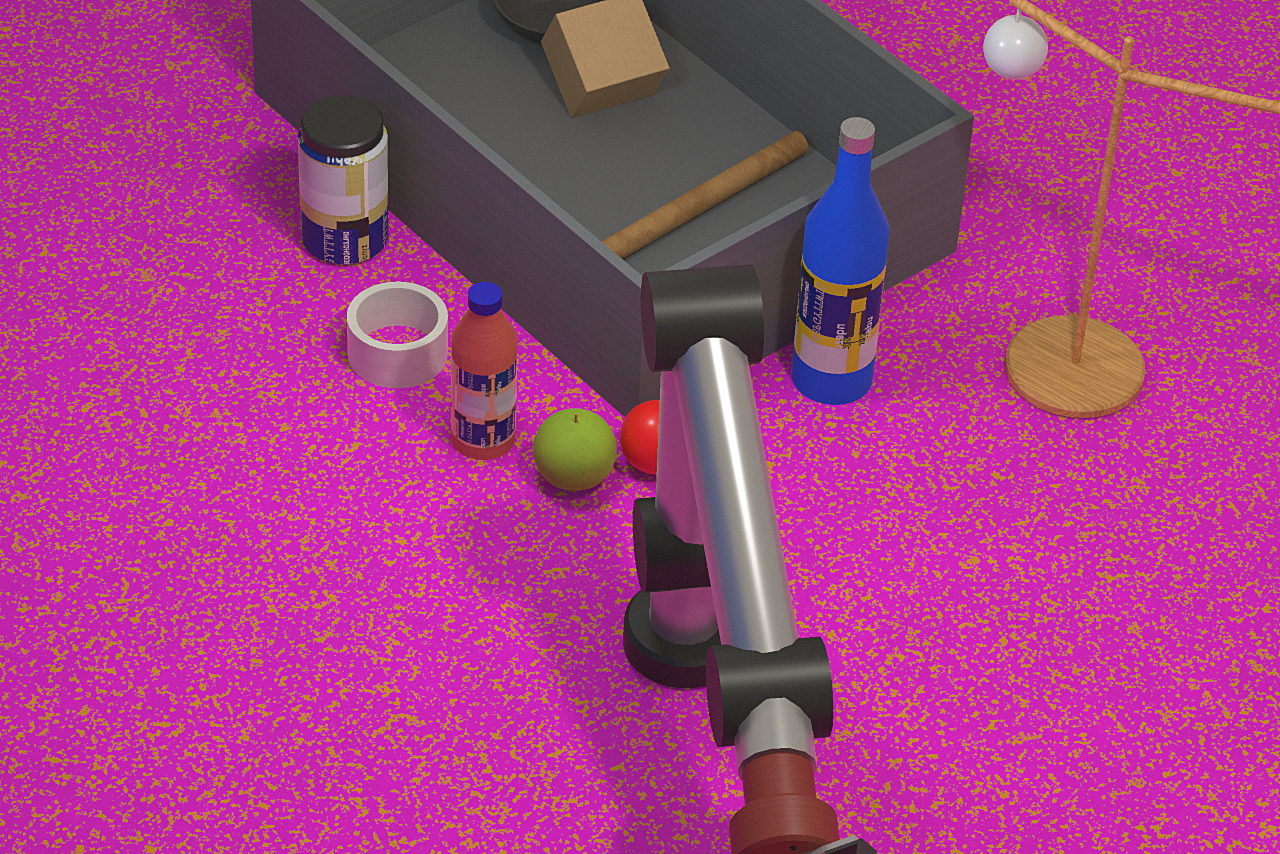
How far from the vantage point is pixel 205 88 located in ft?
12.280

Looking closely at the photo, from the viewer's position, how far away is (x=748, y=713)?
2873mm

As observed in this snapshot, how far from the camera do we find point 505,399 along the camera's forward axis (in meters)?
3.343

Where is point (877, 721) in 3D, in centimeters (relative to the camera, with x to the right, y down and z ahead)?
(20.2, 25.0, 318.2)

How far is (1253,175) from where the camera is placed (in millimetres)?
3710

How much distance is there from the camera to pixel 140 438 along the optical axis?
3.389m

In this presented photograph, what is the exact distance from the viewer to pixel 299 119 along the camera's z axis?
3689mm

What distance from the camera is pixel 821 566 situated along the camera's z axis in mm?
3308

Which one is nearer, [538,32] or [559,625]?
[559,625]

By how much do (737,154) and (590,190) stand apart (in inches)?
6.17

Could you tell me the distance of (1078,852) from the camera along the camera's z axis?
3.089 m

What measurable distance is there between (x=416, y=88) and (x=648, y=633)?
61.2 centimetres

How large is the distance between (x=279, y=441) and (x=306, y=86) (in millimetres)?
427

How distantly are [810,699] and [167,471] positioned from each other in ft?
2.476

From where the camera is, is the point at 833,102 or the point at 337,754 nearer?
the point at 337,754

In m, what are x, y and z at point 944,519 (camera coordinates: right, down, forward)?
(0.273, 0.083, 3.355)

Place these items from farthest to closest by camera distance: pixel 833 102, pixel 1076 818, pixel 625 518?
1. pixel 833 102
2. pixel 625 518
3. pixel 1076 818
